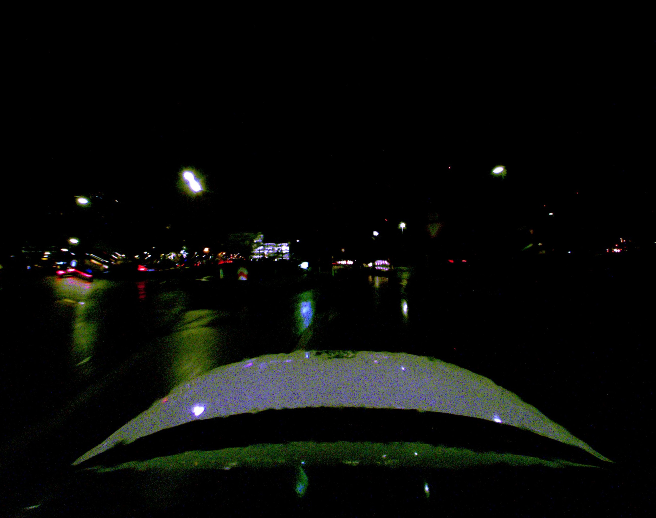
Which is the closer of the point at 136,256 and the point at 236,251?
the point at 236,251

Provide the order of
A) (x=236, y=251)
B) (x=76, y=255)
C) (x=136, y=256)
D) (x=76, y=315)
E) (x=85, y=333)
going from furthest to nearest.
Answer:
1. (x=136, y=256)
2. (x=76, y=255)
3. (x=236, y=251)
4. (x=76, y=315)
5. (x=85, y=333)

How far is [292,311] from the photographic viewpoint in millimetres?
7104

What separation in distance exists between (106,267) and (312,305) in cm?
4160

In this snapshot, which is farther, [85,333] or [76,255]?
[76,255]

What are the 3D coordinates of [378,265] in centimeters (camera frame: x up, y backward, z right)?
(-98, -2984, 562)

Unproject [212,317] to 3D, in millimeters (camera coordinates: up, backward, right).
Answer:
(-1626, -6781, -3327)

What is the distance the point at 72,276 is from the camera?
98.9ft

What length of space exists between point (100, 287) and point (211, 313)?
132 ft

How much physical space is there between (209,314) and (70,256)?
40.4 metres

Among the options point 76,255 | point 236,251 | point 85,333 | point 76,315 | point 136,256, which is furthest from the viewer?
point 136,256

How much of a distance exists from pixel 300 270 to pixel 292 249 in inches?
249

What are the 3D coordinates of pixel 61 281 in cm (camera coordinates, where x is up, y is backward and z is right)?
(-286, -2958, -3263)

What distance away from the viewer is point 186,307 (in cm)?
819

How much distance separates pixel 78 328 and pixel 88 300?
3942cm

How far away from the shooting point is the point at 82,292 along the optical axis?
33.2m

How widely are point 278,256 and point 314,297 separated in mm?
24783

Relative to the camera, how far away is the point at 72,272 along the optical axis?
30.2 m

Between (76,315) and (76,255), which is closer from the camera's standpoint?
(76,315)

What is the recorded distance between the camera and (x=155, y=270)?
24.6m

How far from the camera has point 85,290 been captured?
110 ft

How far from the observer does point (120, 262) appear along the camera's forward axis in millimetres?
36102

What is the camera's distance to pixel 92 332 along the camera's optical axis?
5414 mm
